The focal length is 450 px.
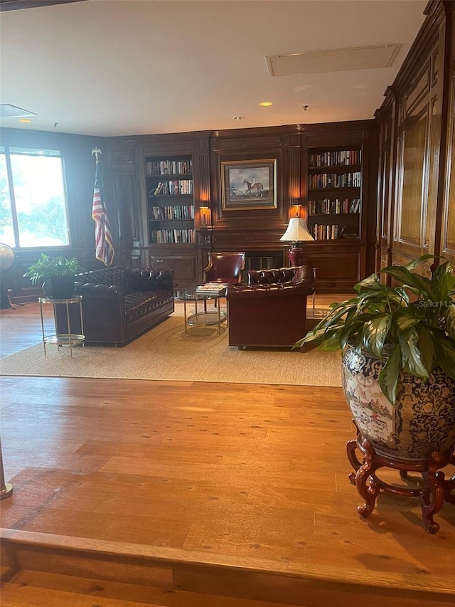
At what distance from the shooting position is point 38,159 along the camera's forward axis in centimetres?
761

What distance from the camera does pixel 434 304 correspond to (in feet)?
5.81

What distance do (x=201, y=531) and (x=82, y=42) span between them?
3.97 metres

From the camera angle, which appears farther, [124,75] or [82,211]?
[82,211]

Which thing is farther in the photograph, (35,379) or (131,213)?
(131,213)

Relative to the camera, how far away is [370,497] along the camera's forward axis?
1.93 metres

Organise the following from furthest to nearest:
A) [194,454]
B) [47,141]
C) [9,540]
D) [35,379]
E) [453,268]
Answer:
[47,141] → [35,379] → [453,268] → [194,454] → [9,540]

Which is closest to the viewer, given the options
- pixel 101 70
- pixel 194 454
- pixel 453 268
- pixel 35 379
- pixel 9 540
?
pixel 9 540

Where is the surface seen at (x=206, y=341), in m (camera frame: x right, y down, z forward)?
(-0.23, 0.42, 4.89)

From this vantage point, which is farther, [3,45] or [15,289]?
[15,289]

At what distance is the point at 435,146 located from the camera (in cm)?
348

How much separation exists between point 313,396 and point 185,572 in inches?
70.0

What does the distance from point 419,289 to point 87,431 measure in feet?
6.96

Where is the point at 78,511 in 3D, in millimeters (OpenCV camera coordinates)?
(-683, 952, 2051)

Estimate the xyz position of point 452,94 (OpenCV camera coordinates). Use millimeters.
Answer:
(1599, -1485, 3176)

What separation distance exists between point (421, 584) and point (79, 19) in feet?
13.6

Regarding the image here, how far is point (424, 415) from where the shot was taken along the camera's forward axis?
1742 millimetres

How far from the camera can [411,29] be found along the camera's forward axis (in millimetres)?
3762

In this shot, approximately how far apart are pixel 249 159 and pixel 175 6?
448cm

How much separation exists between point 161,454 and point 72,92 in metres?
4.62

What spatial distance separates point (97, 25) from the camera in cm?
357

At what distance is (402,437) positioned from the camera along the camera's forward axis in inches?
71.2

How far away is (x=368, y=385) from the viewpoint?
1806 millimetres
